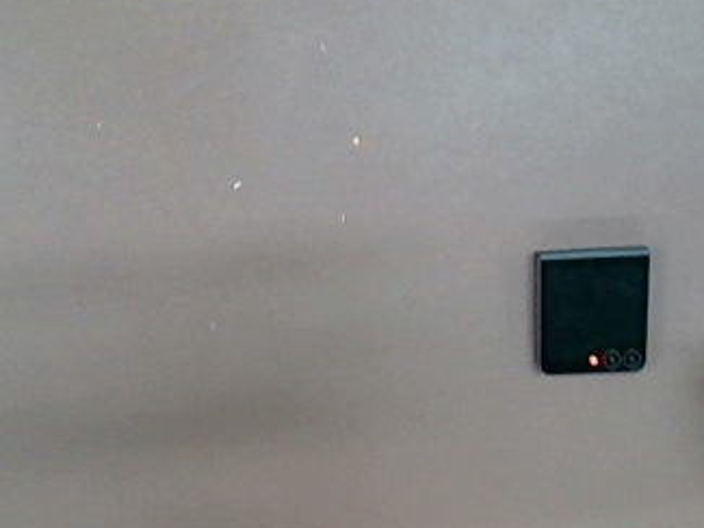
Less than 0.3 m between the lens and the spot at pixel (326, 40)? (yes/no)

No.

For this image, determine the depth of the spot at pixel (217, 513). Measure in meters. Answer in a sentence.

The z-distance from the camera to the spot at pixel (217, 513) is 0.601 m.

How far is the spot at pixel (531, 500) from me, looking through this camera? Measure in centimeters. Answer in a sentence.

In camera coordinates, the spot at pixel (531, 500) has a depth of 58.5 cm.

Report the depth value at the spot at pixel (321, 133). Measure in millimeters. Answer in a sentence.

The estimated depth of the spot at pixel (321, 133) from the camera is 553 mm.

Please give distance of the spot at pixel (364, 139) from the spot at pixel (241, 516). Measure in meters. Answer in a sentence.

As the crow flies, the spot at pixel (364, 139) to the spot at pixel (241, 516) is 0.283 m.

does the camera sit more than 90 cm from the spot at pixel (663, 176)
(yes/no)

No.

